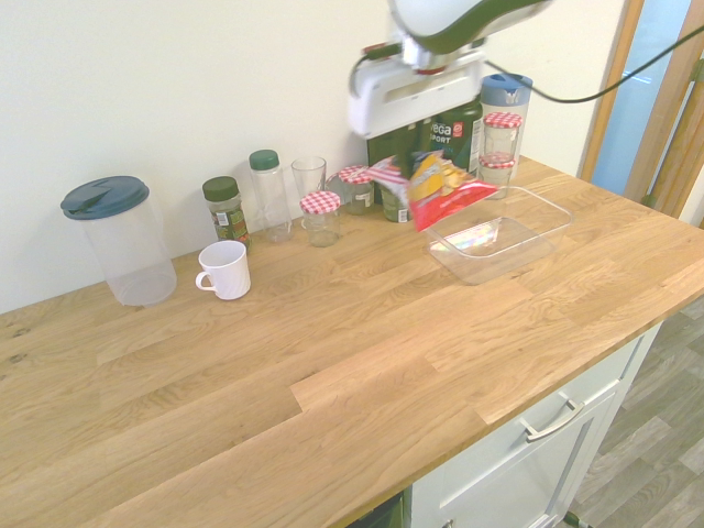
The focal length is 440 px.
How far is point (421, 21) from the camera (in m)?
0.36
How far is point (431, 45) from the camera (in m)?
0.39
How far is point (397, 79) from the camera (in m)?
0.50
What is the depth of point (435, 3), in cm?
34.7
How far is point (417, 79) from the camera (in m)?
0.52
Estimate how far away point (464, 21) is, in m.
0.35
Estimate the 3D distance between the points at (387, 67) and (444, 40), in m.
0.13
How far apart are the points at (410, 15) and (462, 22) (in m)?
0.05
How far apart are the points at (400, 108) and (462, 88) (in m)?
0.11
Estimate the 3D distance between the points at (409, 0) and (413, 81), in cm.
16.2
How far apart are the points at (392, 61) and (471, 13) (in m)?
0.17
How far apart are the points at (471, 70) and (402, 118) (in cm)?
12.1
